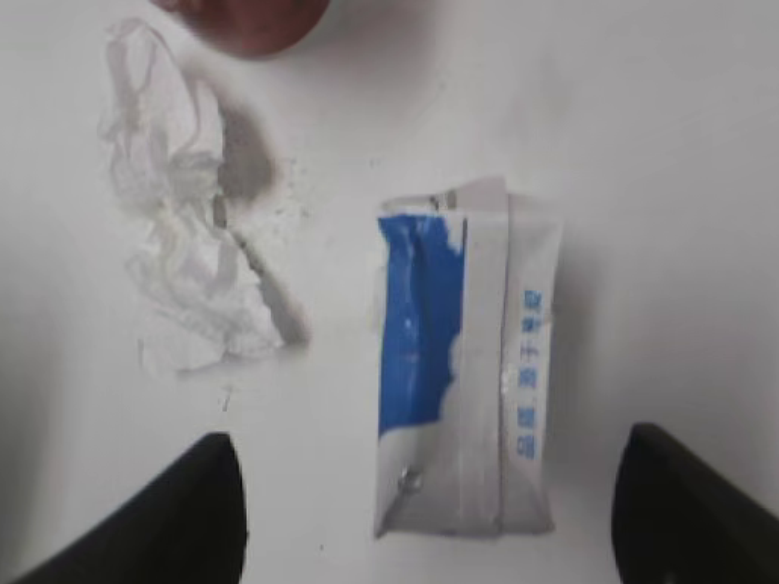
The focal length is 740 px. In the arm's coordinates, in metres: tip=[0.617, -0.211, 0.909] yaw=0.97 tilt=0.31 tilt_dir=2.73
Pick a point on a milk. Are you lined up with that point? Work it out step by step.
Milk: at (459, 380)
Spot straight below the gripper: (436, 453)
Error right in the picture ≈ 0.005 m
Error up in the picture ≈ 0.014 m
Picture right, in the arm's axes = (cos(yaw), sin(yaw)) = (cos(0.97), sin(0.97)) = (0.565, 0.825)
Picture up, in the arm's axes = (-sin(yaw), cos(yaw)) = (-0.825, 0.565)
Move = error right · picture right + error up · picture up = 0.005 · (0.565, 0.825) + 0.014 · (-0.825, 0.565) = (-0.009, 0.012) m
Goal = tip + move = (0.617, -0.211) + (-0.009, 0.012) = (0.608, -0.199) m
Distance to move = √((-0.009)² + 0.012²) = 0.015 m
Lined up (within 0.02 m)? 0.015 < 0.02, so yes
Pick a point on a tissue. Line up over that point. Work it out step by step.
Tissue: at (180, 244)
Spot straight below the gripper: (436, 453)
Error right in the picture ≈ -0.079 m
Error up in the picture ≈ 0.041 m
Picture right, in the arm's axes = (cos(yaw), sin(yaw)) = (cos(0.97), sin(0.97)) = (0.565, 0.825)
Picture up, in the arm's axes = (-sin(yaw), cos(yaw)) = (-0.825, 0.565)
Move = error right · picture right + error up · picture up = -0.079 · (0.565, 0.825) + 0.041 · (-0.825, 0.565) = (-0.078, -0.042) m
Goal = tip + move = (0.617, -0.211) + (-0.078, -0.042) = (0.539, -0.253) m
Distance to move = √((-0.078)² + (-0.042)²) = 0.089 m
Lined up before the move (within 0.02 m)? 0.089 ≥ 0.02, so no
